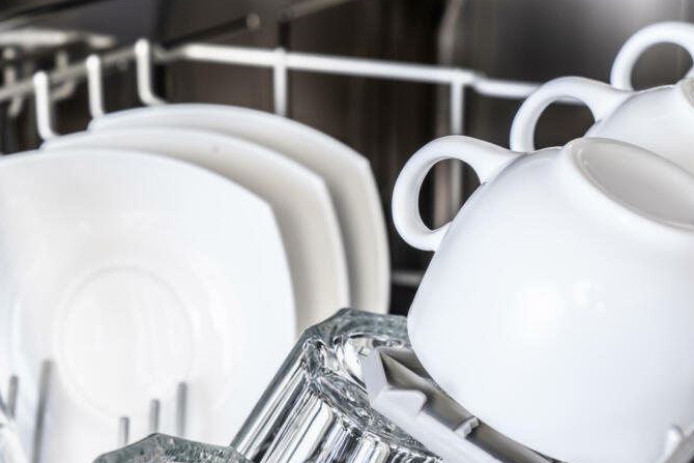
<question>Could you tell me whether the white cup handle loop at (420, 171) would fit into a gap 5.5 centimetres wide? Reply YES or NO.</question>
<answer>YES</answer>
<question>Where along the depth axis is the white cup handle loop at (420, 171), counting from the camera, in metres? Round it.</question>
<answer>0.61 metres</answer>
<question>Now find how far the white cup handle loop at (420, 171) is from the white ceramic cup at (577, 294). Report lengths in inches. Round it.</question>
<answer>4 inches</answer>
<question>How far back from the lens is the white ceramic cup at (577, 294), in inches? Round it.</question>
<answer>21 inches</answer>
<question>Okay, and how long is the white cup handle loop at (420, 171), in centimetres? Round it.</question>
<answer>4 centimetres</answer>
